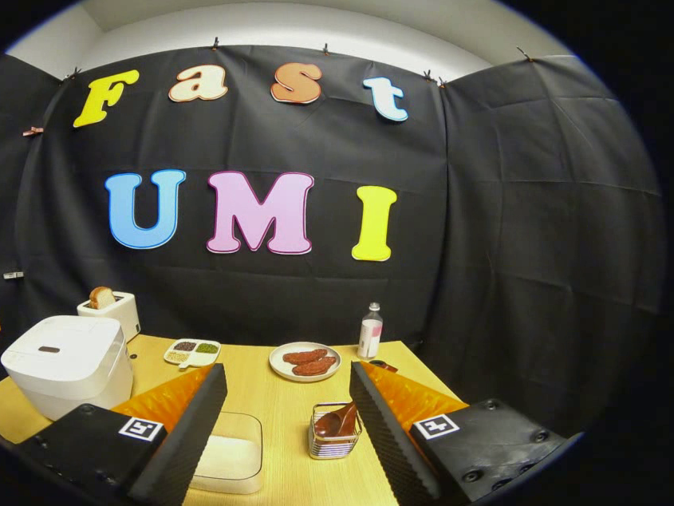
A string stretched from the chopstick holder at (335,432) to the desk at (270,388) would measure 10.6 in.
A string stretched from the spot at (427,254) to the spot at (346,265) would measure 14.6 in.
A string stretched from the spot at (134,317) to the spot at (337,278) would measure 29.0 in.
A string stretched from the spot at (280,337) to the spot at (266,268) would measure 11.7 in.
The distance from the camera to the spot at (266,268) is 33.0 in.
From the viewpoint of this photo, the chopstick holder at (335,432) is 12.6 in away.
